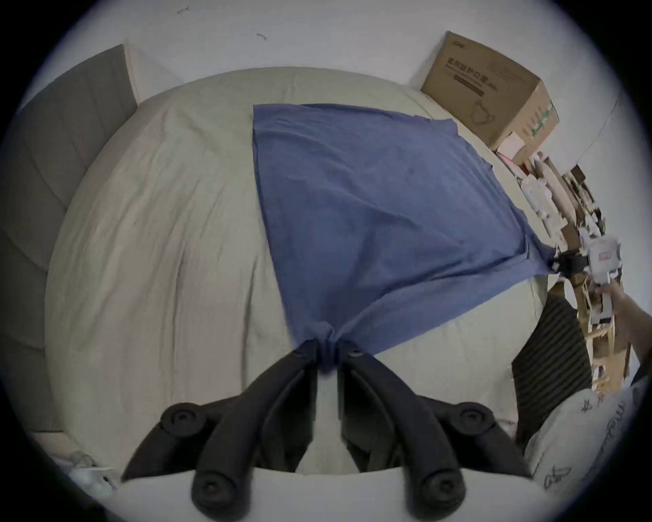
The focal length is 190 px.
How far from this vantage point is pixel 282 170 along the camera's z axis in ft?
0.77

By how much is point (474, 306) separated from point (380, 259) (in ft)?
0.53

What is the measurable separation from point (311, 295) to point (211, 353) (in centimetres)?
10.9

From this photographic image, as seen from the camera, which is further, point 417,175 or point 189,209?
point 417,175

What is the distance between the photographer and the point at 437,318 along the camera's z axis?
7.70 inches

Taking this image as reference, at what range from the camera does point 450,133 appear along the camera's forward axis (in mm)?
449

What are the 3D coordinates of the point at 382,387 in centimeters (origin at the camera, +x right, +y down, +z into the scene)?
(2.1, 4.7, 6.1)

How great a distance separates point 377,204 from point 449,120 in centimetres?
67.6

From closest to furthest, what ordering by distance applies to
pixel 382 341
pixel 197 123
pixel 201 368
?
pixel 201 368 → pixel 382 341 → pixel 197 123

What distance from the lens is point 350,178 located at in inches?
9.73

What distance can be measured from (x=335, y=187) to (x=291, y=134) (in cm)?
14.6

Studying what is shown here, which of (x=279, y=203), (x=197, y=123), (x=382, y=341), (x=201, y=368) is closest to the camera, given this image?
(x=201, y=368)

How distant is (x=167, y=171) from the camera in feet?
0.69

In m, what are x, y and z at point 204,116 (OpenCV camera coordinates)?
(-0.264, -0.317, 0.284)

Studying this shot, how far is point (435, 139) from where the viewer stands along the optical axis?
1.249 ft

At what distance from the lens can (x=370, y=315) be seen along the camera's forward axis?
17.8cm

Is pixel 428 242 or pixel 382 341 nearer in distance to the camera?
pixel 382 341

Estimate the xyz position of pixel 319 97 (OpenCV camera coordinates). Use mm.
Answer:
(-18, -414, 372)

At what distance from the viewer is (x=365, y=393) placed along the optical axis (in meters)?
0.06

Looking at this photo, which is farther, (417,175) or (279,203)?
(417,175)

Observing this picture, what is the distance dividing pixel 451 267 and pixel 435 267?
0.095 ft

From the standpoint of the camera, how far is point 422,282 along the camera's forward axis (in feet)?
0.68

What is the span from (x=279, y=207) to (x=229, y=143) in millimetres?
169
